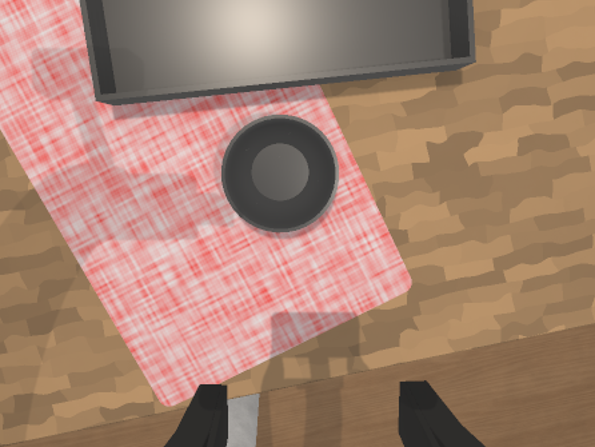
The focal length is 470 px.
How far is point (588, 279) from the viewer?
0.453 m

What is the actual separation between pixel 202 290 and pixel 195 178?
104 mm

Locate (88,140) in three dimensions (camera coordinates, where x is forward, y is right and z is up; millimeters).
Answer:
(412, -183, 72)

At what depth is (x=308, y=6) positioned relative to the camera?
0.399 meters

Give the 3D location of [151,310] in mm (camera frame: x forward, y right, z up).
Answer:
(439, -135, -80)

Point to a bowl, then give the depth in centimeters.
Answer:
[280, 174], 42.0 centimeters

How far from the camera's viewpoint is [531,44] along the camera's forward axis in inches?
16.36

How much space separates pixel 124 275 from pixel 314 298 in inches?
6.90

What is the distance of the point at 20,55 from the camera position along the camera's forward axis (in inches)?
15.67

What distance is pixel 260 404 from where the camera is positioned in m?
1.362

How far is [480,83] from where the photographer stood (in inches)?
16.50

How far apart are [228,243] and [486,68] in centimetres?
27.9

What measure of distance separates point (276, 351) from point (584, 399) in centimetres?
134.7

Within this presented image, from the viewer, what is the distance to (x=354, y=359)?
45.6cm

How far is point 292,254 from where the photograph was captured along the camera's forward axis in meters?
0.436
